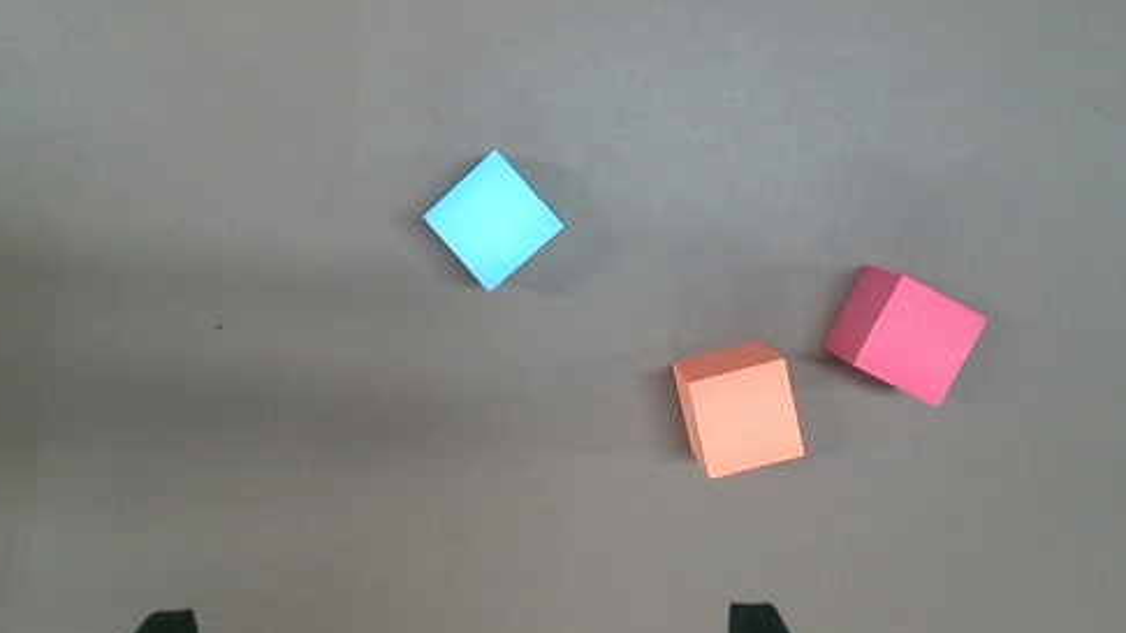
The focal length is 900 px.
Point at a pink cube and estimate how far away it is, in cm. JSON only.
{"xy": [902, 332], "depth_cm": 53.9}
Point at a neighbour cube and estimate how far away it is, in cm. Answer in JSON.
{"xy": [737, 397], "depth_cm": 53.9}
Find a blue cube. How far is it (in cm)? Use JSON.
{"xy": [490, 221], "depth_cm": 52.8}
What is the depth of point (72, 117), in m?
0.575
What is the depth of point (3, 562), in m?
0.610
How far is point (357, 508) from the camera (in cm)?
60.7
